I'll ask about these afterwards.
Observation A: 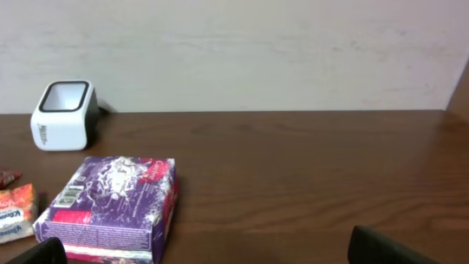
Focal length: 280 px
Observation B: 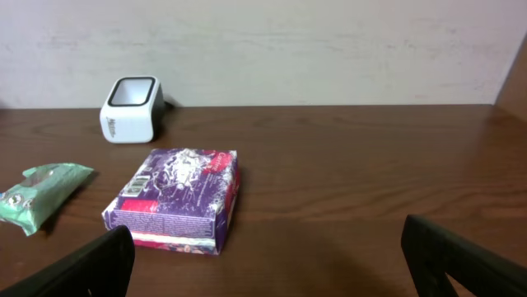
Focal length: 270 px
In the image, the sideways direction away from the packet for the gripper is right.
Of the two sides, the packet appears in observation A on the left.
